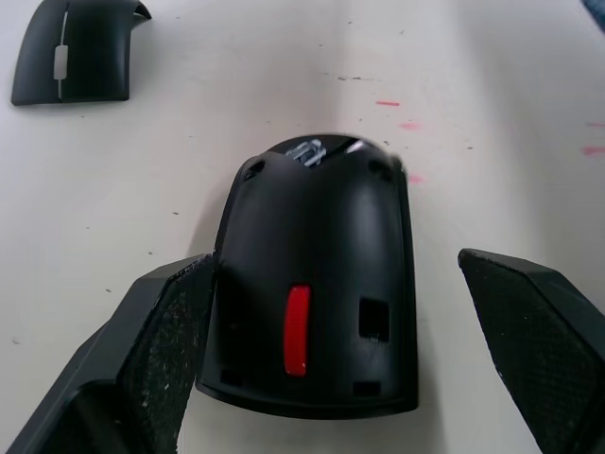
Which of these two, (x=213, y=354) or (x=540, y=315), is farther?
(x=213, y=354)

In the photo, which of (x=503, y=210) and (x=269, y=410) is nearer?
(x=269, y=410)

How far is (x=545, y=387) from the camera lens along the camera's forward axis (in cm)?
6.7

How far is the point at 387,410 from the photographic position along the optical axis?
0.291 feet

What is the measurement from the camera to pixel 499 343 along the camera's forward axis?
84 millimetres

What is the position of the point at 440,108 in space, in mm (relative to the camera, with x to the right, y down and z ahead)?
(69, -60, 183)

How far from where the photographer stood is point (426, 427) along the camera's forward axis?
9.7 cm

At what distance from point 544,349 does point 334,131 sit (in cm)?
12.7

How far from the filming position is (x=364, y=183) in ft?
0.379

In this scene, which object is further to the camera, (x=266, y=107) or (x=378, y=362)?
(x=266, y=107)

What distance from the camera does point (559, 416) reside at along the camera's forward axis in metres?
0.064

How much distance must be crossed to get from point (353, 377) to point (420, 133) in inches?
4.82

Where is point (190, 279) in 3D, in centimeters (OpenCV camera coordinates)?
(-2.4, 1.1, 8.1)

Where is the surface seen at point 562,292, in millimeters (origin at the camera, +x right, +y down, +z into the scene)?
(48, 12, 68)

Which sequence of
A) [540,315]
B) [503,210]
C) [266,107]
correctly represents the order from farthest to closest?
1. [266,107]
2. [503,210]
3. [540,315]

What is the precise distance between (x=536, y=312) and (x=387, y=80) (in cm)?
15.9

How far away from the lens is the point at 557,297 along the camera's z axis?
6.7 cm

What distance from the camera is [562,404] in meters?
0.063

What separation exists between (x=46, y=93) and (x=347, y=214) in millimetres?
160

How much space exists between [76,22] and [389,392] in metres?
0.226

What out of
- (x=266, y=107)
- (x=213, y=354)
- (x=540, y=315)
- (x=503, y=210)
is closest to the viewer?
(x=540, y=315)

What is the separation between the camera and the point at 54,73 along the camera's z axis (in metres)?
0.176
